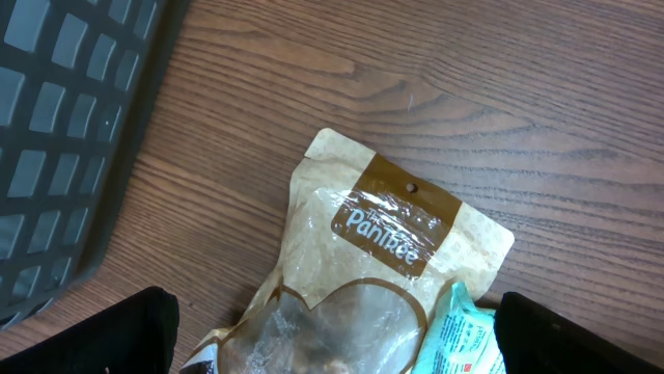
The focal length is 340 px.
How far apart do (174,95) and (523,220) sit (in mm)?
280

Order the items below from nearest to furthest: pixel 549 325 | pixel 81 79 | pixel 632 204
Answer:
pixel 549 325 → pixel 81 79 → pixel 632 204

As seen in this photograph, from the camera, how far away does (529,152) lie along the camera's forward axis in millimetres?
231

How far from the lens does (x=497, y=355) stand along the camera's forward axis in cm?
20.4

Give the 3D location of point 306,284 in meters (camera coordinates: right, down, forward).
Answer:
(-0.017, 0.061, 0.215)

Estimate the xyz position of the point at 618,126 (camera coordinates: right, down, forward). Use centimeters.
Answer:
(19.2, -4.1, 22.4)

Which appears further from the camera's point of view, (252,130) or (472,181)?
(252,130)

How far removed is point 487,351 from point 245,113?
233 millimetres

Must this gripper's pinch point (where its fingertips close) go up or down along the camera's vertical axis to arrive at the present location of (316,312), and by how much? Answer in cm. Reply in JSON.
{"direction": "down", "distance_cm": 4.6}

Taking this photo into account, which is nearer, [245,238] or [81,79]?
[81,79]

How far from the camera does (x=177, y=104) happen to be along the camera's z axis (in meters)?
0.27

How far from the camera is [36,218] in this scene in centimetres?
19.1

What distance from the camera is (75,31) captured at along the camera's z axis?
0.17 m

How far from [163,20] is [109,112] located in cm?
7.8

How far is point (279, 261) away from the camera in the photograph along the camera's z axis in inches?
8.80

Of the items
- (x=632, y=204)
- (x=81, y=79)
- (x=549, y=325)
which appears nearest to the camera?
(x=549, y=325)

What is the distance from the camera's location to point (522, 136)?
23.2 centimetres

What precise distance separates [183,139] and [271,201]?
0.09m

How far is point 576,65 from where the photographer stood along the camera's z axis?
0.23m

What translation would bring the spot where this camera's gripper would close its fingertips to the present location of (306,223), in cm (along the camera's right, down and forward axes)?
(-1.6, -1.0, 12.5)

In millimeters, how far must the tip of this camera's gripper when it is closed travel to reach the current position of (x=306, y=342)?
137

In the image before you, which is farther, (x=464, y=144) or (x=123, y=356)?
(x=464, y=144)

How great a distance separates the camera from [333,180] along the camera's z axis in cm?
22.5

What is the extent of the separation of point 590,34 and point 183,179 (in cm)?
31.4

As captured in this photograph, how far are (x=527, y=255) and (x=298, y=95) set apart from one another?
0.655 feet

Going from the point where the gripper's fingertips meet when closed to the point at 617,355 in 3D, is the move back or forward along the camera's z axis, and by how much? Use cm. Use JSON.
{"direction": "back", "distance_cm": 3.5}

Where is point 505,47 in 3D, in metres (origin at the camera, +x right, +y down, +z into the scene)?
(0.121, -0.099, 0.235)
